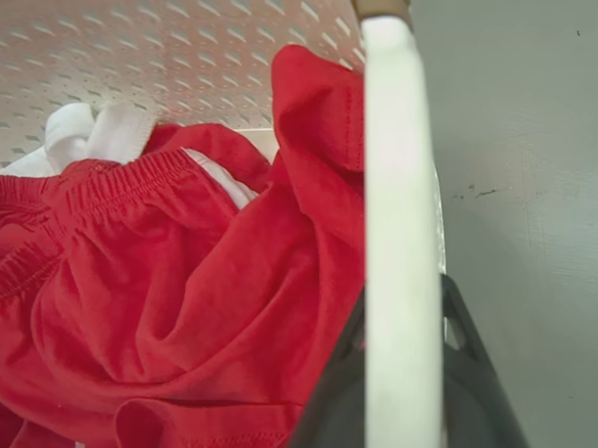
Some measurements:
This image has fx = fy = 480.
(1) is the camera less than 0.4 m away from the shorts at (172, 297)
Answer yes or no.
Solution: yes
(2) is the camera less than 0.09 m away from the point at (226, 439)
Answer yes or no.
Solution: no
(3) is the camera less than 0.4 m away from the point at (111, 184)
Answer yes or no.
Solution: yes
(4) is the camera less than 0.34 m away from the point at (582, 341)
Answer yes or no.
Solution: yes
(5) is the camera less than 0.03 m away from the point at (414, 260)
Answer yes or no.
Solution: no
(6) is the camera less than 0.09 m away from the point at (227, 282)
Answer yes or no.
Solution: no
